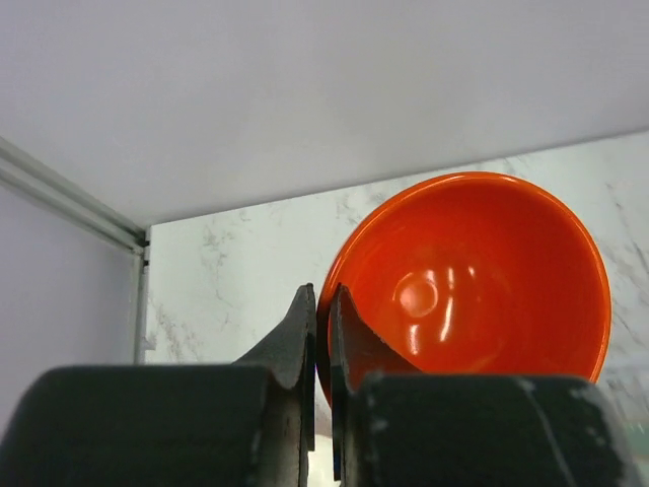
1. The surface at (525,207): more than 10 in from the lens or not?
no
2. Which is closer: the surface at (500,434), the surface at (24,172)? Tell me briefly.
The nearer one is the surface at (500,434).
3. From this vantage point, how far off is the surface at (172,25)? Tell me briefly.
11.4 in or so.
